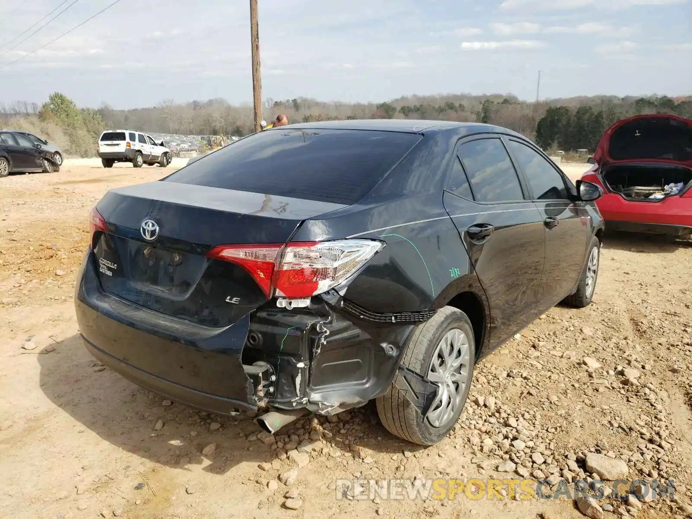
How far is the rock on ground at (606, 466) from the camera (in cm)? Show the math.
Edges: (585, 461), (628, 473)
Real span ≈ 22.2 cm
Span in pixels = √((628 - 585)² + (473 - 461)²) = 45 px
Focal length ≈ 540 px
Depth = focal length · real span / span in pixels = 540 · 22.2 / 45 = 266.4 cm
